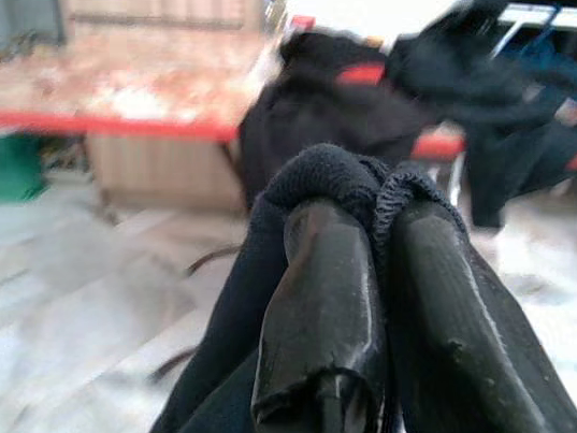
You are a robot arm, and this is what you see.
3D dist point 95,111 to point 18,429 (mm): 762
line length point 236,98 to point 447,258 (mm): 591
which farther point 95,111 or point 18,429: point 18,429
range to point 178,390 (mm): 117
